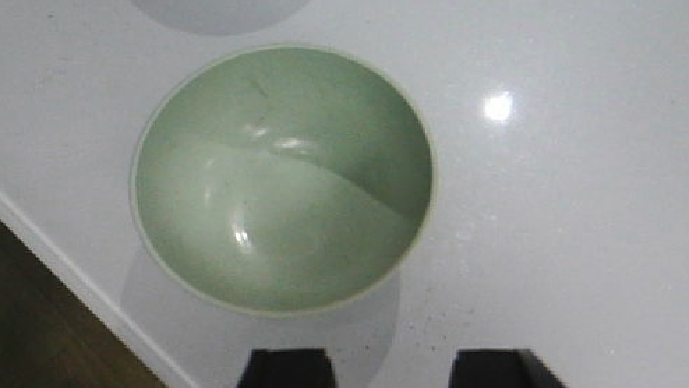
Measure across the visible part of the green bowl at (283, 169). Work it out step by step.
Physical span ≈ 12.9 cm
Edge pixels: (133, 180), (431, 180)
Span in the image = 431 - 133 = 298 px
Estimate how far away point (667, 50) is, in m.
0.404
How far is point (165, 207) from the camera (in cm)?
31.2
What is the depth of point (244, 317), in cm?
33.8
